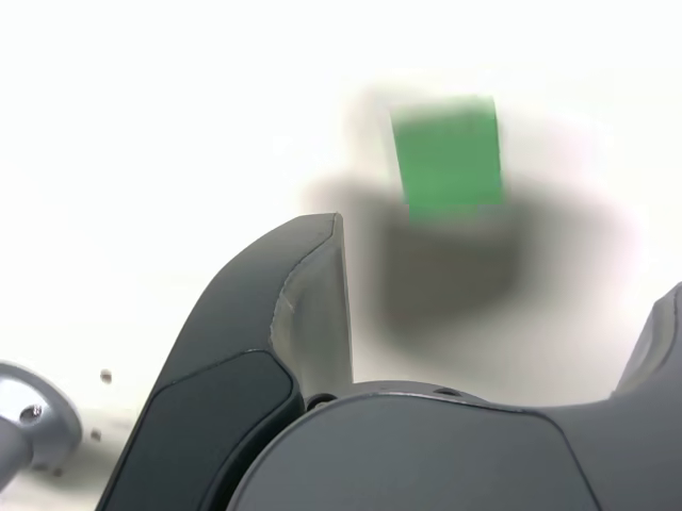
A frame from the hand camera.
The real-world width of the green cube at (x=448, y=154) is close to 4.0 centimeters.
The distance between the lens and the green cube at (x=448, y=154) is 17.0 centimeters.
